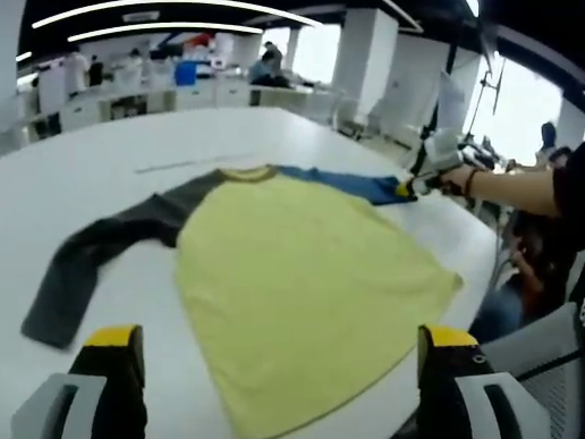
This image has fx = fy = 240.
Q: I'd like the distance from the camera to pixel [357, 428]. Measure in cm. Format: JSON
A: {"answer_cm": 14.4}
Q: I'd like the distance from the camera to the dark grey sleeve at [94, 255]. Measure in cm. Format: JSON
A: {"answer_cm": 22.6}
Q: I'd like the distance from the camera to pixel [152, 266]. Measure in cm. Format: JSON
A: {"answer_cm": 24.9}
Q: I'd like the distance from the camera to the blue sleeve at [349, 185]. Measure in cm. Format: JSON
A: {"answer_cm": 51.8}
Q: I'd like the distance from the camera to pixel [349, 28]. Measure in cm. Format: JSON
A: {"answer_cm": 342.9}
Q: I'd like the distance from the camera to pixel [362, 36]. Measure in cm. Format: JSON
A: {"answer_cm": 330.5}
